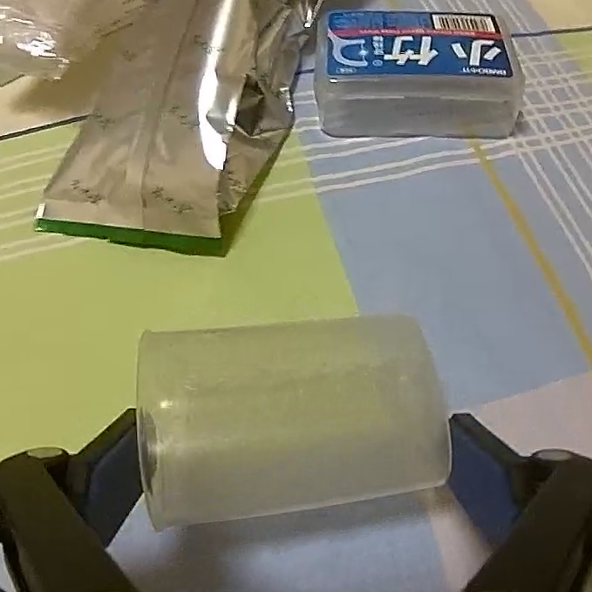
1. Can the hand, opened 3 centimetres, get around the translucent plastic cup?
no
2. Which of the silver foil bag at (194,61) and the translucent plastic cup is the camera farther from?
the silver foil bag
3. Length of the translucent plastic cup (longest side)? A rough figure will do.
roughly 7 centimetres
